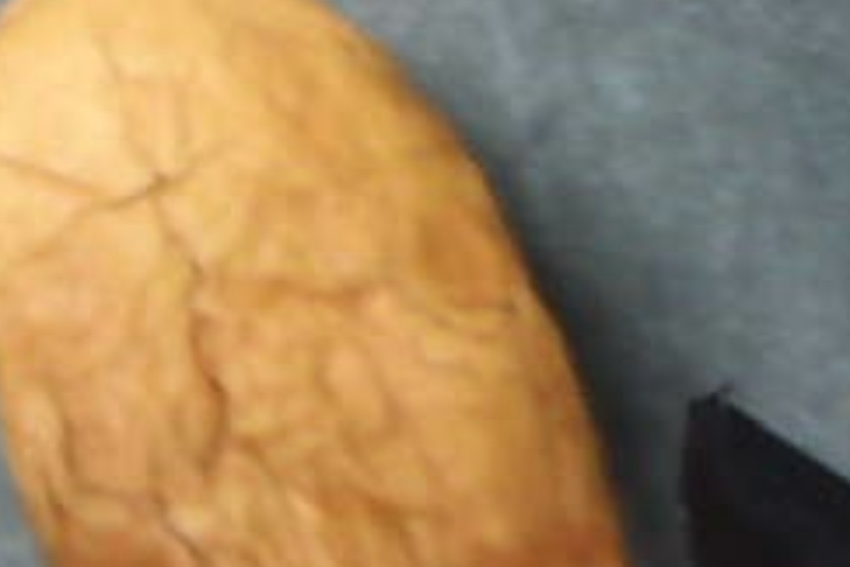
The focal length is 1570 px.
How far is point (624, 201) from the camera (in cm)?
17.9
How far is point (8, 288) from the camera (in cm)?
13.7
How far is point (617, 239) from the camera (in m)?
0.178
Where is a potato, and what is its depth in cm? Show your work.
Position in the image: (281, 418)
Endpoints: (38, 528), (563, 346)
Span in the image = sqrt((563 - 38)^2 + (528 - 346)^2) = 556 px
Physical span: about 4.8 cm
Distance from the camera = focal length * physical span / span in the image = 1570 * 4.8 / 556 = 13.6 cm
